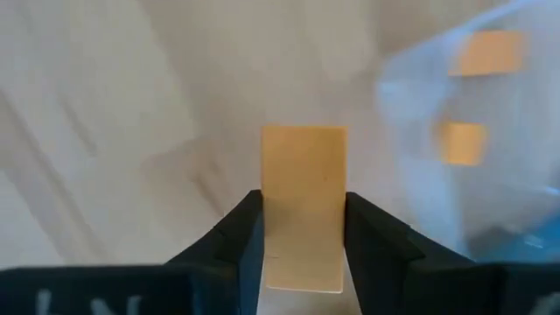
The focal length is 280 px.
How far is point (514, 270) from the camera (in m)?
0.04
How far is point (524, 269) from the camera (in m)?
0.03
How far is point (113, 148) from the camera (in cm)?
18.4
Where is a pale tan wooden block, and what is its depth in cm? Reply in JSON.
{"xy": [464, 136], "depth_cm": 22.3}
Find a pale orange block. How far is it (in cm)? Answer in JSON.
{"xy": [304, 150], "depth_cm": 9.7}
